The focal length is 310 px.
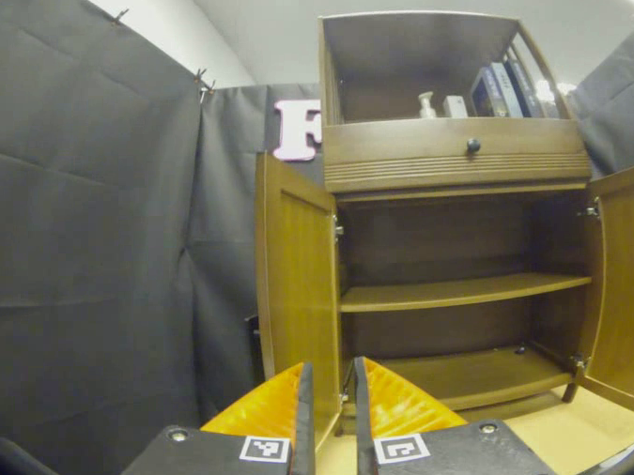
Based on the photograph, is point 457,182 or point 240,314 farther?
point 240,314

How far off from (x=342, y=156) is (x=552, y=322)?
0.81 meters

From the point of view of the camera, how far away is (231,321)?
119.6 centimetres

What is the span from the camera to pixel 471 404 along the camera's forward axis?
545 mm

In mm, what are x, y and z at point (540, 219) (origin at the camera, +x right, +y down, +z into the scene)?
(682, -47, 737)

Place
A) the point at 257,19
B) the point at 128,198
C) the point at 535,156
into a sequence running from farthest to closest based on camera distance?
the point at 257,19 → the point at 128,198 → the point at 535,156

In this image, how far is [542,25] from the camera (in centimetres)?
134.5

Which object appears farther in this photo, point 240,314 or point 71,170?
point 240,314

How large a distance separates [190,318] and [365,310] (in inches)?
32.02

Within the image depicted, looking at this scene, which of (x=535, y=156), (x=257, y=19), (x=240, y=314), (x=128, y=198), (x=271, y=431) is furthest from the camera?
(x=257, y=19)

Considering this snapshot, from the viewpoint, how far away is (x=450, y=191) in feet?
1.86

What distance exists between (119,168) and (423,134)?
99.4cm

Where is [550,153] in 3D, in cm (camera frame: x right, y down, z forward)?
(53.6, -20.5, 51.0)

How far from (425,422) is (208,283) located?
48.44 inches

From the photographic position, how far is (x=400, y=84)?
3.295 ft

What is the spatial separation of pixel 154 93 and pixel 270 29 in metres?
2.02

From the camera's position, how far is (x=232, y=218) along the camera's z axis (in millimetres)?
1267

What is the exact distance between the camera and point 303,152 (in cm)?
134.4

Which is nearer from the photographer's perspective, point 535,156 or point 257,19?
point 535,156

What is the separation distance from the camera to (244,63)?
2809 mm

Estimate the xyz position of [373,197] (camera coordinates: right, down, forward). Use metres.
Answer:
(0.115, -0.091, 0.598)

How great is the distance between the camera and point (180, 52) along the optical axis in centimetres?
164.6

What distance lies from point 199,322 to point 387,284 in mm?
791
